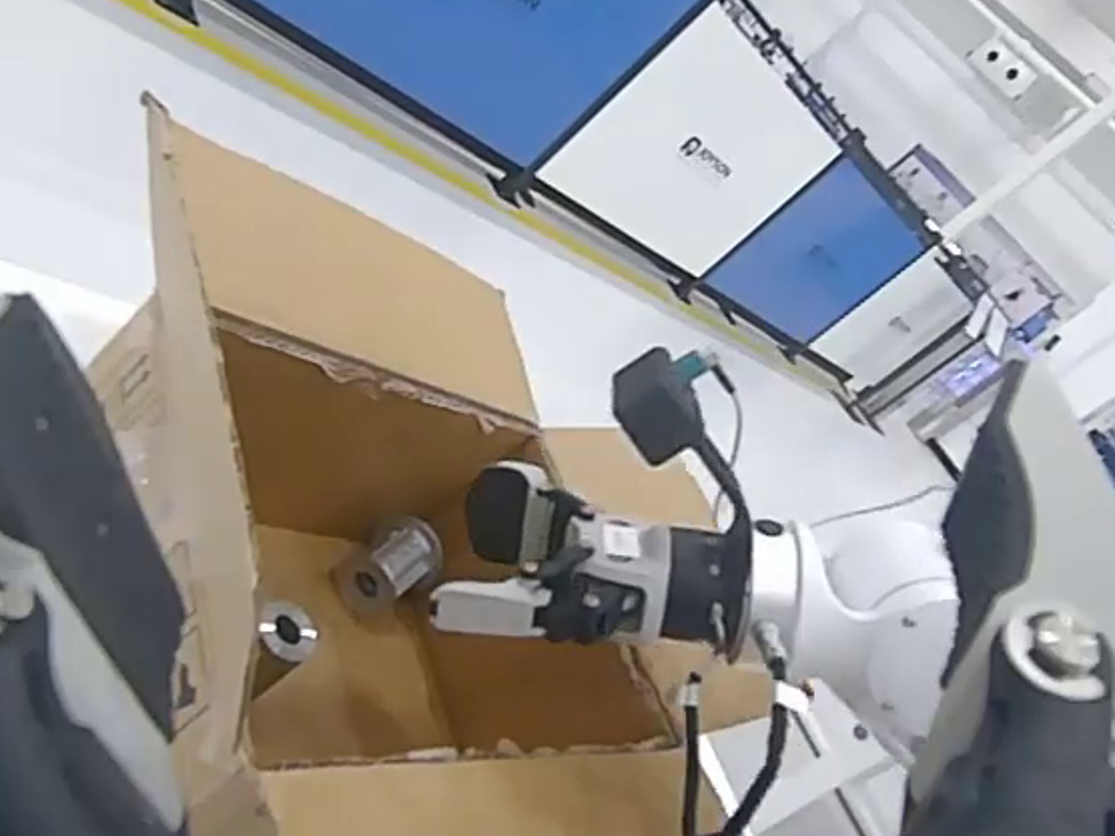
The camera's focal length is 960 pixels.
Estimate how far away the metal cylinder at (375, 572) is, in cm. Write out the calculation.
True span ≈ 7.5 cm
Opposite edges: (343, 598), (432, 530)
Apparent span = sqrt((432 - 343)^2 + (598 - 530)^2) = 112 px
Distance = focal length * true span / apparent span = 960 * 7.5 / 112 = 64.3 cm
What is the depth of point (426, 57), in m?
3.026
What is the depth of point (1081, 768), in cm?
7.3
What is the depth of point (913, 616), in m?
0.432
